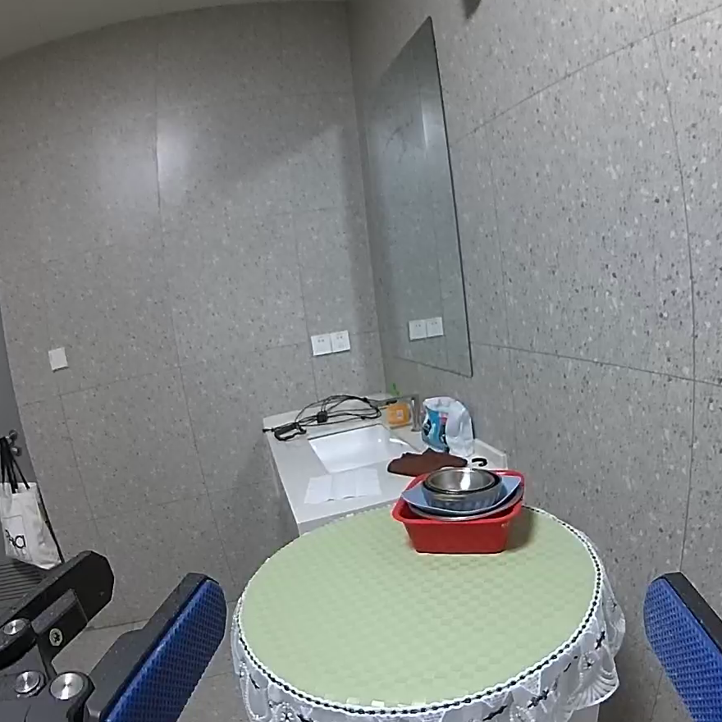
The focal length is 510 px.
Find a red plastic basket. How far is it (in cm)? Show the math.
Location: (481, 533)
Opposite edges: (405, 527), (512, 523)
Apparent size = √((512 - 405)² + (527 - 523)²) = 107 px
Actual size ≈ 18.1 cm
Depth = focal length × actual size / apparent size = 510 × 18.1 / 107 = 86.3 cm
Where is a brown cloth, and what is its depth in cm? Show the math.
Location: (408, 459)
Opposite edges: (387, 469), (456, 456)
Apparent size = √((456 - 387)² + (469 - 456)²) = 70 px
Actual size ≈ 20.7 cm
Depth = focal length × actual size / apparent size = 510 × 20.7 / 70 = 150.8 cm
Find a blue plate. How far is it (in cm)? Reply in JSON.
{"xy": [508, 492], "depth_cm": 87.9}
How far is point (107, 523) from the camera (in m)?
2.03
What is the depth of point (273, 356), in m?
2.15
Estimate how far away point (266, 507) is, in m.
2.29
